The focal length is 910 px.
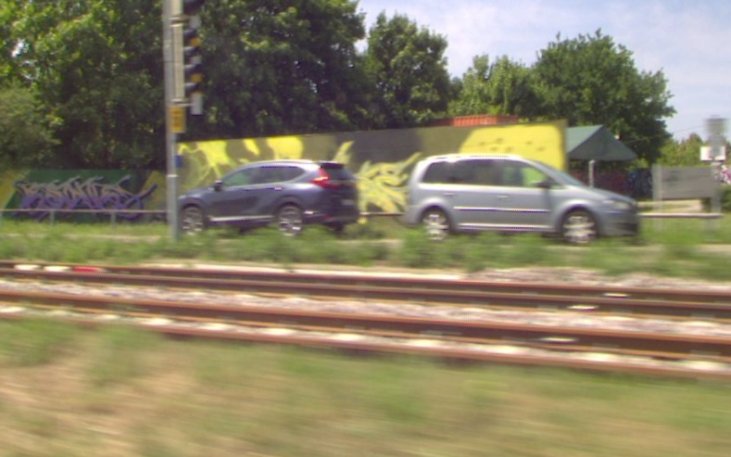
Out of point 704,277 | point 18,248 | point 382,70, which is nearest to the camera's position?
point 704,277

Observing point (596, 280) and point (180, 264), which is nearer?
point (596, 280)

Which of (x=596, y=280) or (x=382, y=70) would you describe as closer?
(x=596, y=280)

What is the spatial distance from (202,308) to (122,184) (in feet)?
107

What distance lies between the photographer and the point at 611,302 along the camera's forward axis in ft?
26.6

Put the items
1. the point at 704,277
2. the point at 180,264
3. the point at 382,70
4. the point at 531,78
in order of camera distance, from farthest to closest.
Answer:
the point at 531,78 → the point at 382,70 → the point at 180,264 → the point at 704,277

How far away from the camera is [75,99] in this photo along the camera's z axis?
120ft

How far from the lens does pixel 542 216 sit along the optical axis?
1649 cm

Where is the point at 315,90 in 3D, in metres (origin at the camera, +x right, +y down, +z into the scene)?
(-2.43, -6.27, 42.70)

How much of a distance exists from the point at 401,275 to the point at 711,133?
10068mm

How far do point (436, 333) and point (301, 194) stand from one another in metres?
12.3

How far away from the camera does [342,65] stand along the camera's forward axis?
45.8 metres

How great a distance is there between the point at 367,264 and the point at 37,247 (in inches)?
242

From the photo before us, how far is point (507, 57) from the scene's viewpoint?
69434mm

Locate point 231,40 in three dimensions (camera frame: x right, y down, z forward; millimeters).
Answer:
(-5894, -7888, 39032)

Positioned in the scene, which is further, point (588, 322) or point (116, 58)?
point (116, 58)

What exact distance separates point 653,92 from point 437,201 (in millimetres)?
60821

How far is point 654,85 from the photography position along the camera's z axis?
72668 mm

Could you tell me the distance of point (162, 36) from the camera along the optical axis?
39.9m

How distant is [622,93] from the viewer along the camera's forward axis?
228ft

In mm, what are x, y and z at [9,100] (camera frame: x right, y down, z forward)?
(-13407, -4623, 33163)

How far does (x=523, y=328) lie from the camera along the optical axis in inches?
290

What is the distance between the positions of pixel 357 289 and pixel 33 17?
1199 inches
